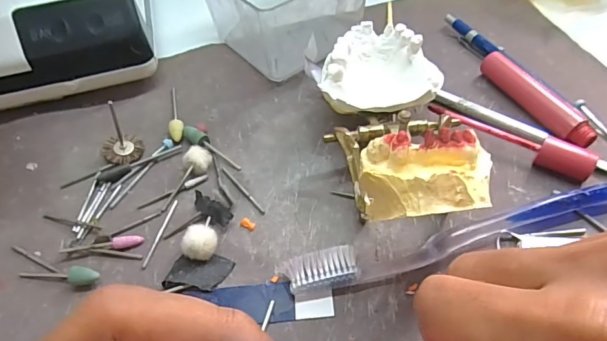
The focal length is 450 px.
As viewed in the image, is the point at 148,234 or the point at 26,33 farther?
the point at 26,33

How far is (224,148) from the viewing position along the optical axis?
0.950 ft

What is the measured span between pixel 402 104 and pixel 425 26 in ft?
0.42

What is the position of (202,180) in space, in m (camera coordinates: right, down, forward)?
(-0.062, 0.007, 0.274)

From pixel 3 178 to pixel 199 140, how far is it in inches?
4.92

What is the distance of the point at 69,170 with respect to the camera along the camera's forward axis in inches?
11.15

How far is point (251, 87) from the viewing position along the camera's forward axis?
32.6cm

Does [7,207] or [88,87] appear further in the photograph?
[88,87]

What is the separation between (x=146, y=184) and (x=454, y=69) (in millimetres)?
228

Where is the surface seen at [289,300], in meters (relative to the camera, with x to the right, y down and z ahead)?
(-0.007, 0.066, 0.222)

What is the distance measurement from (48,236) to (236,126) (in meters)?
0.13

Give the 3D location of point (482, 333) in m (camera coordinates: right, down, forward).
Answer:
(0.045, 0.041, 0.110)

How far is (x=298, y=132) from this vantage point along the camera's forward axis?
296mm

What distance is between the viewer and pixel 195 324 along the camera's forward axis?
0.340 feet

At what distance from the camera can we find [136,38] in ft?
0.98

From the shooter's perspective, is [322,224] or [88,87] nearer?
[322,224]

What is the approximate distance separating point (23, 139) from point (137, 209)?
10.2 centimetres

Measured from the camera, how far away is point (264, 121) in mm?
305

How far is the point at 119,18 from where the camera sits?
0.954 feet

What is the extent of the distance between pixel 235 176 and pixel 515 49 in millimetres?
227

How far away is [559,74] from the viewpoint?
1.023ft
